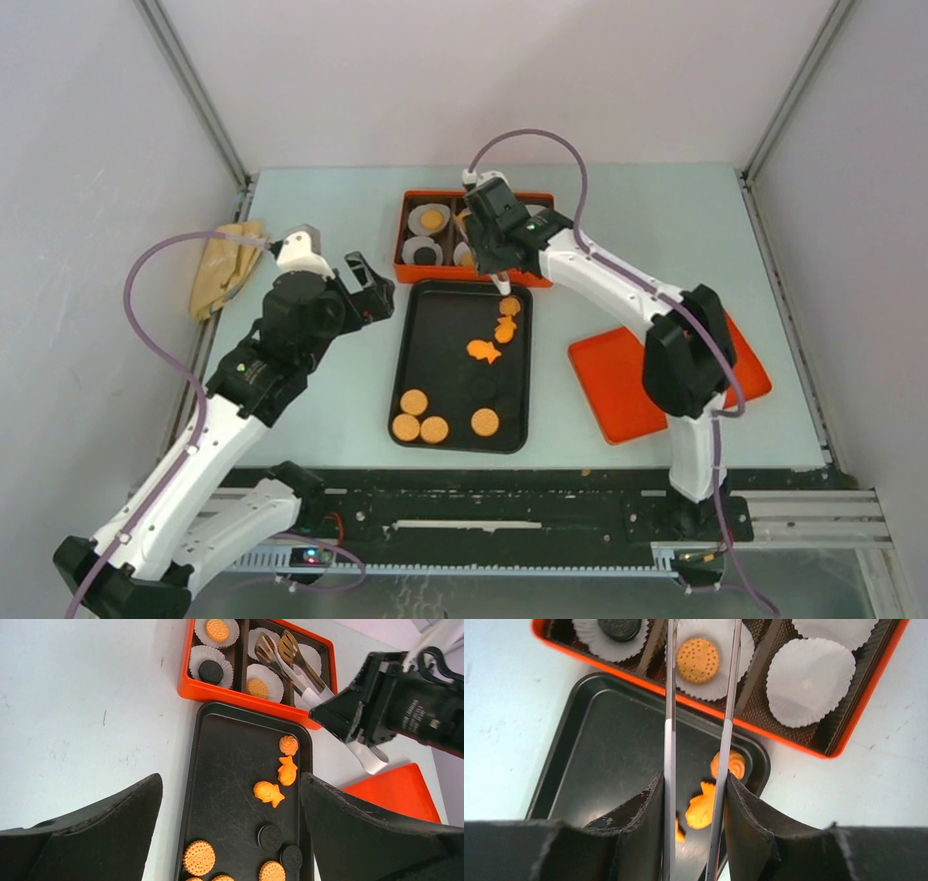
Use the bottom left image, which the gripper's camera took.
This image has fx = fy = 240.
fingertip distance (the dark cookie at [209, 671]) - 32 centimeters.
